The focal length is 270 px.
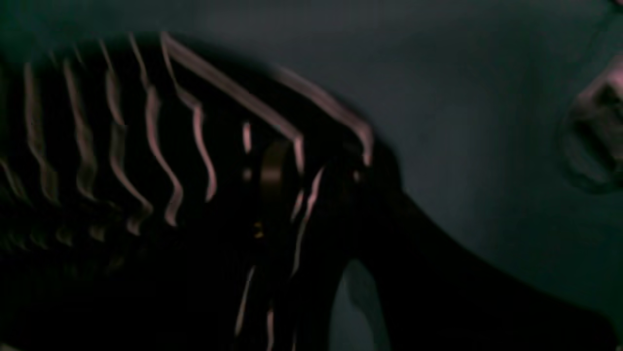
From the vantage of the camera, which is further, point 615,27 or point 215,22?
point 215,22

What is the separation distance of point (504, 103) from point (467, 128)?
0.077 feet

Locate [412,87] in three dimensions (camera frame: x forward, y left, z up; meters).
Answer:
(0.160, -0.060, 0.053)

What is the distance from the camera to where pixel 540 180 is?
0.476ft

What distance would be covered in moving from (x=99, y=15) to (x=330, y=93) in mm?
198

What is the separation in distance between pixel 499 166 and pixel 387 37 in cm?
10.0

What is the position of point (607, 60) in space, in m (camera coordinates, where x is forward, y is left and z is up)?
(0.135, -0.153, 0.060)

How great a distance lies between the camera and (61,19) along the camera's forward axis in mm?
215

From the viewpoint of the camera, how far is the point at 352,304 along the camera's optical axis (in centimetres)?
15.8

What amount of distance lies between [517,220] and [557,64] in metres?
0.087

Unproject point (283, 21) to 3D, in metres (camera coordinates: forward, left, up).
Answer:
(0.176, 0.019, 0.102)

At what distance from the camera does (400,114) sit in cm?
16.1

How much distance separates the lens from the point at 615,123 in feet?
0.417

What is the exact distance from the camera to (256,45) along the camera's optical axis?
179 millimetres

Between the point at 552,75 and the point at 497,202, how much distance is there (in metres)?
0.074

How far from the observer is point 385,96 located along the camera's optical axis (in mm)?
163

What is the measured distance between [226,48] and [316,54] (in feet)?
0.202

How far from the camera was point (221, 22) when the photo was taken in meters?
0.184

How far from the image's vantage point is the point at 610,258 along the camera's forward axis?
0.137 meters
